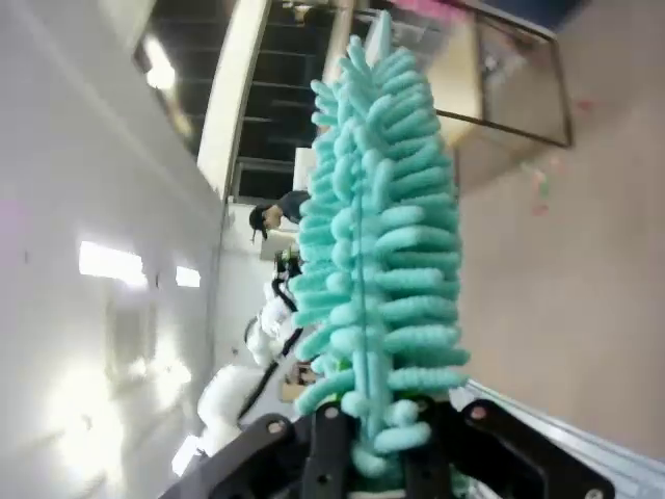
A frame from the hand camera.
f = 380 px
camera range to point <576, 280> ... 0.43 metres
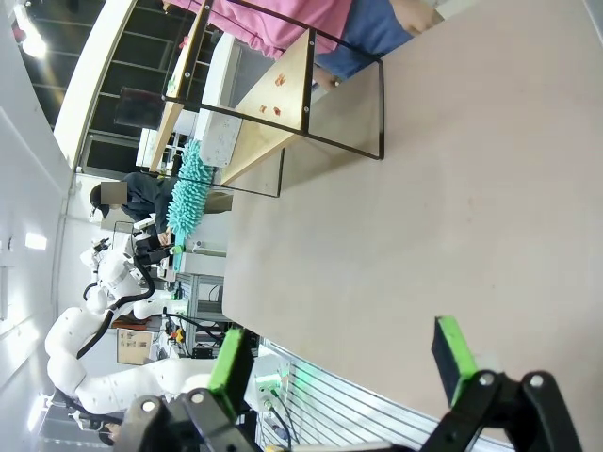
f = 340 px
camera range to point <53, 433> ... 3.02 metres
